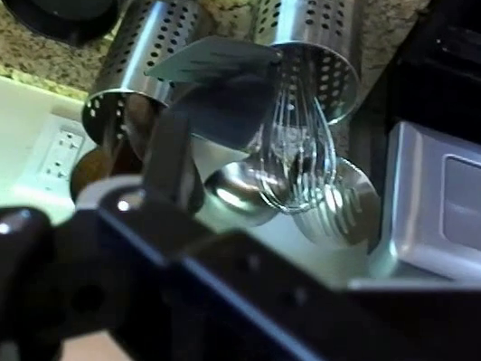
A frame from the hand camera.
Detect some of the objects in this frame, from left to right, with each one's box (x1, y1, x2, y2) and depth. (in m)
1. white power outlet: [14, 115, 91, 204]; 0.785 m
2. black spatula: [171, 72, 278, 151]; 0.572 m
3. metal ladle: [203, 155, 278, 226]; 0.668 m
4. metal whisk: [259, 45, 337, 214]; 0.679 m

